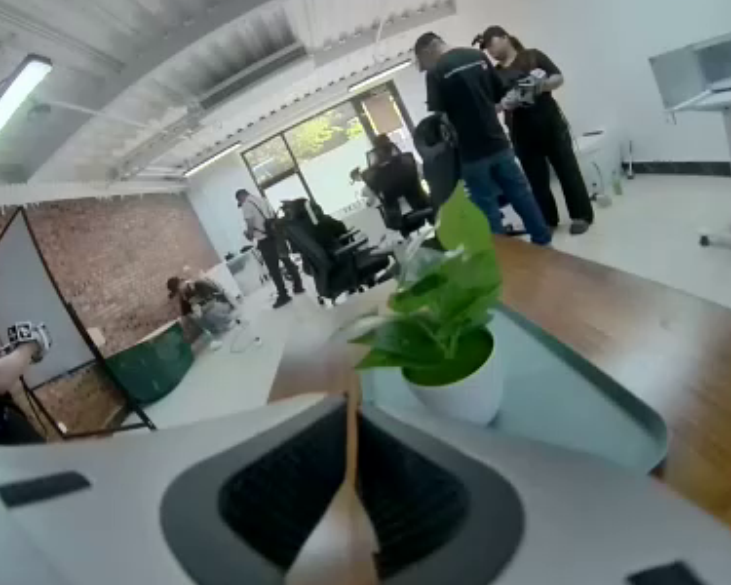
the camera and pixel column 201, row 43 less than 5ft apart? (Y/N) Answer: N
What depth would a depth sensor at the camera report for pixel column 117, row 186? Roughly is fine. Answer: ~11ft
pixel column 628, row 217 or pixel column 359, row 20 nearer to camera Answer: Pixel column 628, row 217
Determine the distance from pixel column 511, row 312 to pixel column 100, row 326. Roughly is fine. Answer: ~13ft
